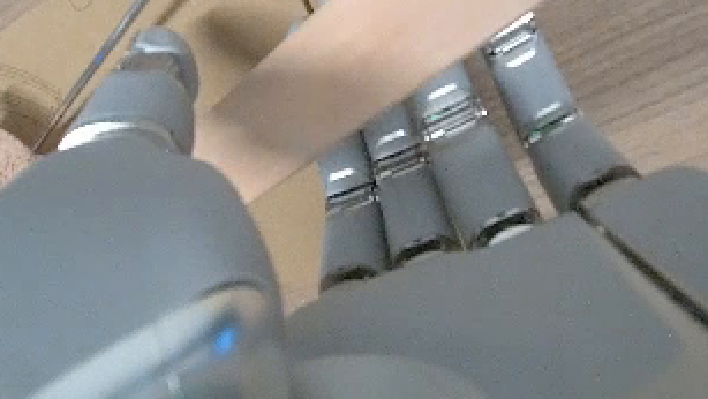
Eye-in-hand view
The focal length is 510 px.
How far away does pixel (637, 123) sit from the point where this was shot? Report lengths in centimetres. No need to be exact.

22 centimetres

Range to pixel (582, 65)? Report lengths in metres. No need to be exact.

0.21 metres

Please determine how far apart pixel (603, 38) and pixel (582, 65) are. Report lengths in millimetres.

13 millimetres

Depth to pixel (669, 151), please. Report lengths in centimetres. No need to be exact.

22 centimetres

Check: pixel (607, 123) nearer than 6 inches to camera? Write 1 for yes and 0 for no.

0

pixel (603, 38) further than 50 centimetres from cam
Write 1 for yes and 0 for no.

0

